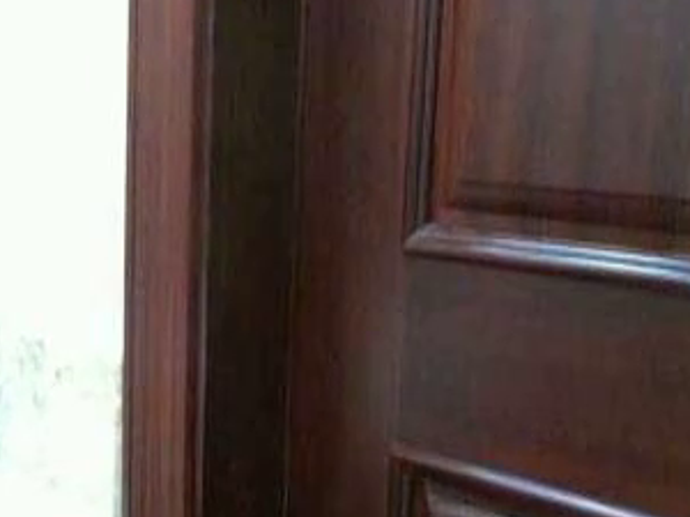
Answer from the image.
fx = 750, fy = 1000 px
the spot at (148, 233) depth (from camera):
0.620 m
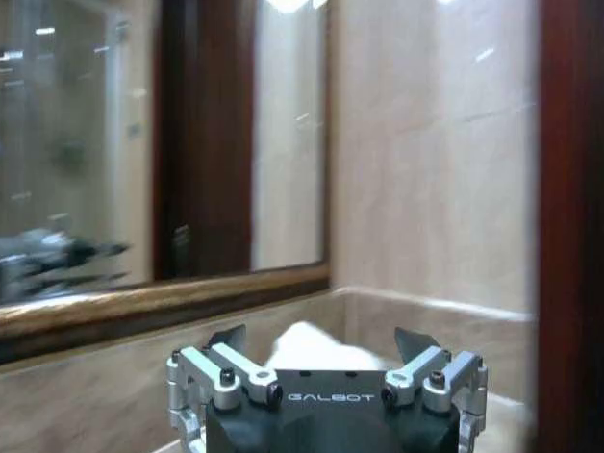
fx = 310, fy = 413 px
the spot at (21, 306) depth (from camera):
0.310 m
